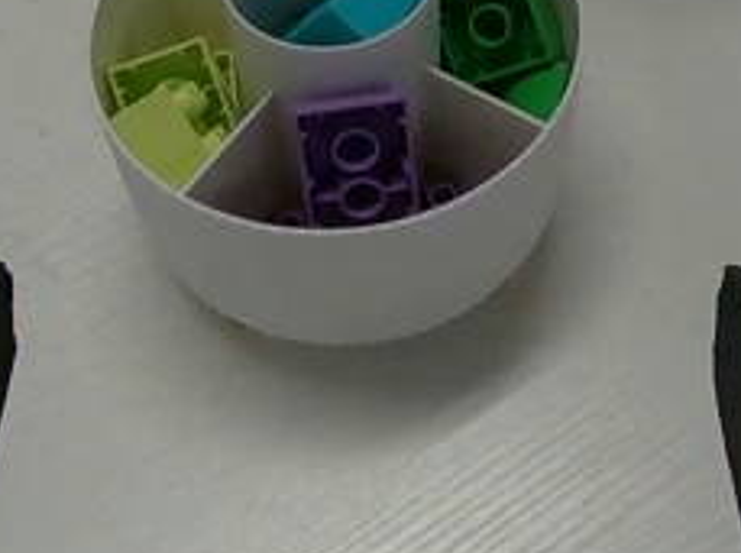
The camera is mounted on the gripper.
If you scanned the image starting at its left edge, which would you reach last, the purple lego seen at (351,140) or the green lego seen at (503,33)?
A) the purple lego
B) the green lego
B
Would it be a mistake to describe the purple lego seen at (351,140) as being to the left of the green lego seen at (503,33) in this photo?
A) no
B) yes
A
